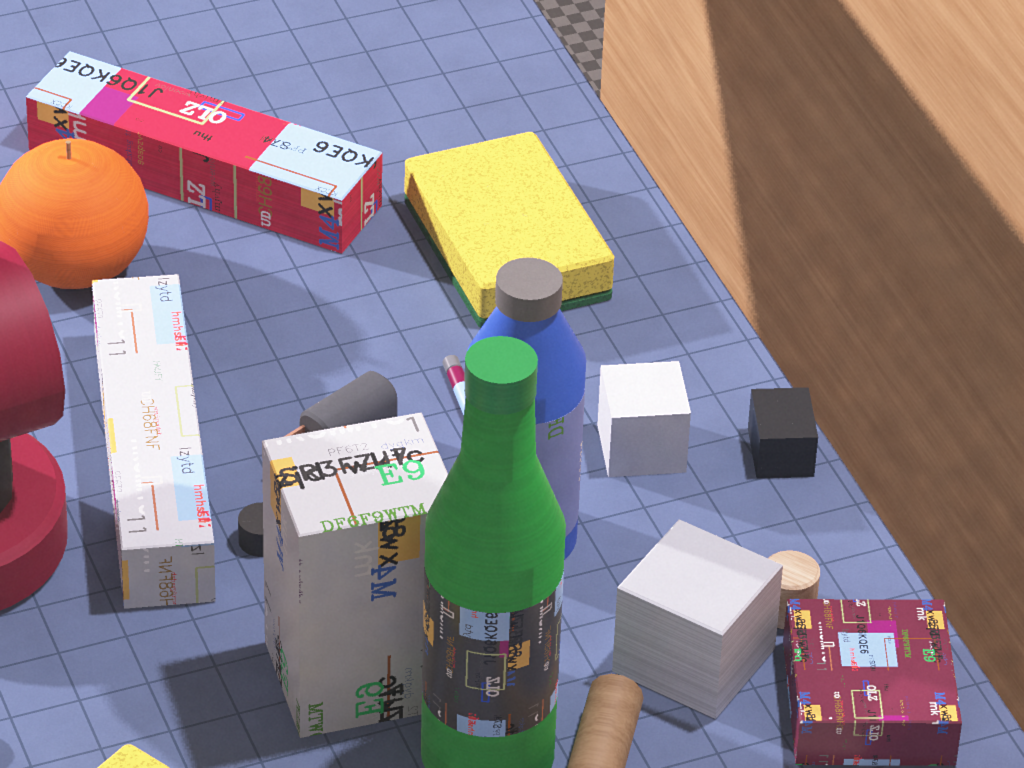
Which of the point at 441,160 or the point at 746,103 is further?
the point at 746,103

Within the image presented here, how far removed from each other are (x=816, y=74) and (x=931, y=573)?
32.3cm

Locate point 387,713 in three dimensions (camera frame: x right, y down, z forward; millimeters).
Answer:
(-56, 148, 1891)

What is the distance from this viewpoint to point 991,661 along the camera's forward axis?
259.8 cm

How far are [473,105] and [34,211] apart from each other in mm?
282

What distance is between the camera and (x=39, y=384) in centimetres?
188.3

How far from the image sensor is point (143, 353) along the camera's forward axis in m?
2.023

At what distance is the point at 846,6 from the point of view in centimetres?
258.3

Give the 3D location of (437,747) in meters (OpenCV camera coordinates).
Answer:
(-0.033, 0.160, 1.853)

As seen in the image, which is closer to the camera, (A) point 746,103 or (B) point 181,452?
(B) point 181,452

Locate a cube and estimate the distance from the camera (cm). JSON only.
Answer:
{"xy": [696, 618], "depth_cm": 187.2}

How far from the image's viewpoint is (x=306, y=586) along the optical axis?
1.825m

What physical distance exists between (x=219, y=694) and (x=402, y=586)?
0.386ft

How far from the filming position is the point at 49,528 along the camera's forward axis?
1.939 m

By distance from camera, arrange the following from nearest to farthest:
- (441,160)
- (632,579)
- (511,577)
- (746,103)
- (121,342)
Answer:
(511,577)
(632,579)
(121,342)
(441,160)
(746,103)

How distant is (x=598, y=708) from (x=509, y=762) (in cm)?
5.1

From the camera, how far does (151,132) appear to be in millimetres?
2159

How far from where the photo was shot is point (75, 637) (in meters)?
1.930
